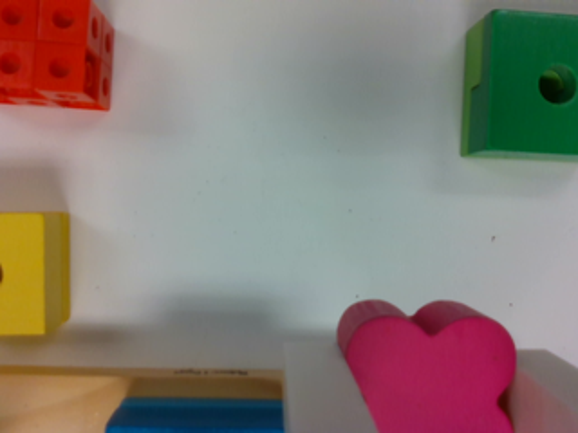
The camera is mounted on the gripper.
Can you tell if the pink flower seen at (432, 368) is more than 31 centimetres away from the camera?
No.

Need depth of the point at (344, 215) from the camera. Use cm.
26.2 centimetres.

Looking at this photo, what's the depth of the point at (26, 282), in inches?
8.9 inches.

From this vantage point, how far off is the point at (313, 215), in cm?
26.2 centimetres.

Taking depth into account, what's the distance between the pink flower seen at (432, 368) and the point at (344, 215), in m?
0.139 metres.

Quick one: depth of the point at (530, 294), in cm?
27.0 centimetres.

